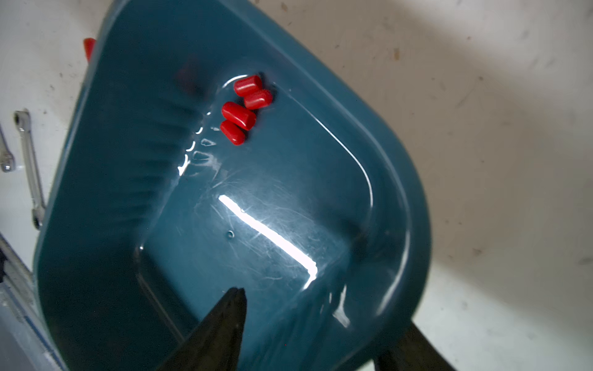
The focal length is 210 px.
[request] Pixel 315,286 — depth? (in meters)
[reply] 0.138
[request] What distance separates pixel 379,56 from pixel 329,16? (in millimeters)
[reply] 36
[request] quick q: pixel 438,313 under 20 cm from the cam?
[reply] Yes
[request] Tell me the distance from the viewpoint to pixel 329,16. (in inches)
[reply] 4.6
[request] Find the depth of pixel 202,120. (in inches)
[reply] 6.0
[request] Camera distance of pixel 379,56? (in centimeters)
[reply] 11.2
